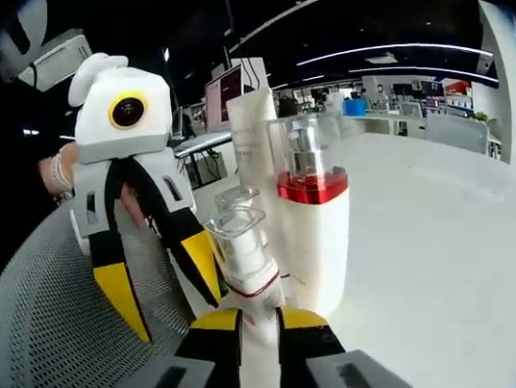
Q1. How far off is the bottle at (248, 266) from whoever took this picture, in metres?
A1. 0.100

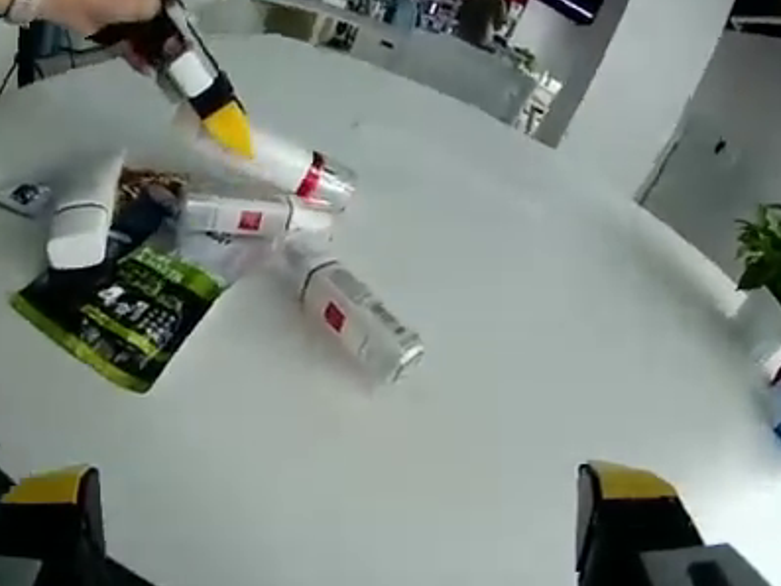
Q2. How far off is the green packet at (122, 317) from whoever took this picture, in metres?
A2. 0.215

